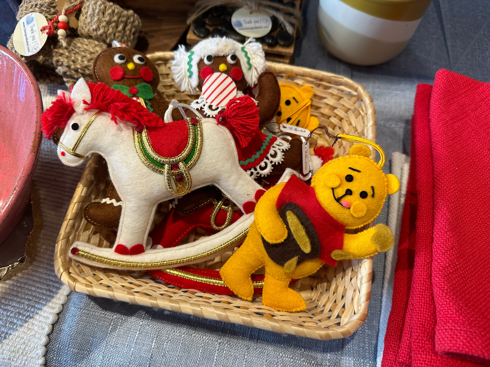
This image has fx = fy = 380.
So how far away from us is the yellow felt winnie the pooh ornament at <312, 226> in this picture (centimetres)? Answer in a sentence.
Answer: The range from the camera to the yellow felt winnie the pooh ornament at <312, 226> is 21.8 centimeters.
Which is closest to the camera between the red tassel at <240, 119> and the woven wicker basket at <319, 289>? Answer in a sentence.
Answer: In the comparison between the red tassel at <240, 119> and the woven wicker basket at <319, 289>, the closer to the camera is the red tassel.
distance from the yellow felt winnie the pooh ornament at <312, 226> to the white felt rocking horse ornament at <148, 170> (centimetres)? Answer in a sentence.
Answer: The distance separating the yellow felt winnie the pooh ornament at <312, 226> and the white felt rocking horse ornament at <148, 170> is roughly 10.3 centimeters.
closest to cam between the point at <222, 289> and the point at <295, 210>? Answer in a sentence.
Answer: Measured from the camera, the closer of the point at <222, 289> and the point at <295, 210> is the point at <295, 210>.
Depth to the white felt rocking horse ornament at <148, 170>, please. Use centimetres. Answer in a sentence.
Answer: Relative to the camera, the white felt rocking horse ornament at <148, 170> sits at a depth of 23.0 centimeters.
